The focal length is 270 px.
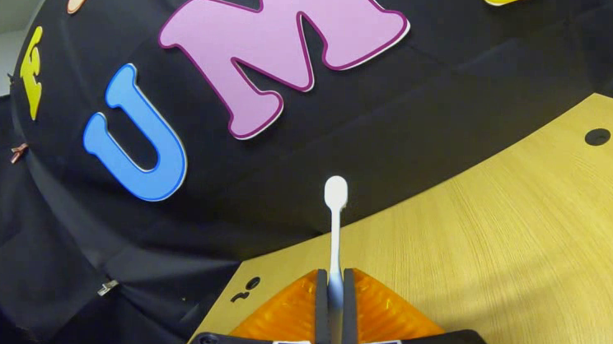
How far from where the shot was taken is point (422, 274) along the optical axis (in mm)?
331

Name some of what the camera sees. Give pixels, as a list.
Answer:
- toothbrush (334, 227)

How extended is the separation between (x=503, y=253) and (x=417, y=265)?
5.30 inches

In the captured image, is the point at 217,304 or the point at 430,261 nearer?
the point at 430,261

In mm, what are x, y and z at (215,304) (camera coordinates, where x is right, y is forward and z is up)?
(-267, 637, -429)

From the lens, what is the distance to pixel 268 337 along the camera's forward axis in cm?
7.7

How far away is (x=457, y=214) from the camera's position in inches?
15.03

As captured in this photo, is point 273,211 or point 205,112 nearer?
point 205,112

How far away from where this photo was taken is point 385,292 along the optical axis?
108 millimetres

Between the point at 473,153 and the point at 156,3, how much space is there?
0.668m

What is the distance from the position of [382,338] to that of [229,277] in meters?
0.824

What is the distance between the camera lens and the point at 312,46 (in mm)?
354

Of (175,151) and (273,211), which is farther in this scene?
(273,211)

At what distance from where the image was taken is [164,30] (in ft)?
1.150

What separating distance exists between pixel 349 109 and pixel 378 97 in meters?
0.052

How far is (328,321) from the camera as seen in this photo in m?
0.089

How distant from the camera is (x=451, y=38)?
0.314 metres

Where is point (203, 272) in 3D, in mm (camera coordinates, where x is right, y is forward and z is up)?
(-346, 772, -377)
